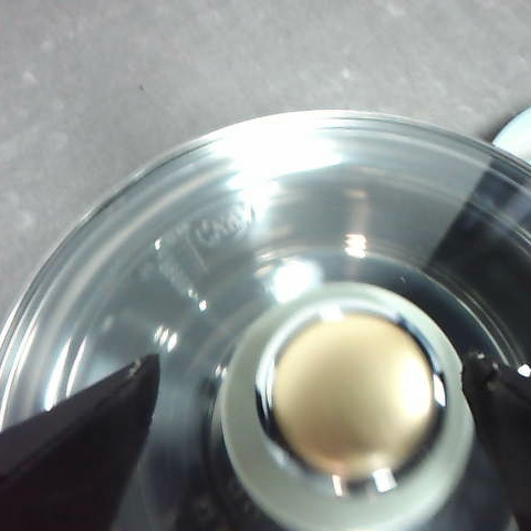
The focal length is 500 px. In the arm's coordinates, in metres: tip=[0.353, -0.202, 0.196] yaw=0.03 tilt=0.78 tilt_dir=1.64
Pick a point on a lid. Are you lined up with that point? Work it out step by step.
Lid: at (281, 226)
Where the gripper would land if it went straight down: (313, 367)
Offset right in the image ≈ -0.018 m
Offset up in the image ≈ 0.083 m
Image right, in the arm's axes = (cos(yaw), sin(yaw)) = (cos(0.03), sin(0.03)) = (1.000, 0.030)
Image up, in the arm's axes = (-sin(yaw), cos(yaw)) = (-0.030, 1.000)
Move = offset right × image right + offset up × image up = -0.018 × (1.000, 0.030) + 0.083 × (-0.030, 1.000) = (-0.020, 0.082) m
New position = tip + move = (0.353, -0.202) + (-0.020, 0.082) = (0.333, -0.120) m
Distance to move = √((-0.020)² + 0.082²) = 0.084 m
Lined up (within 0.02 m)? 0.084 ≥ 0.02, so no
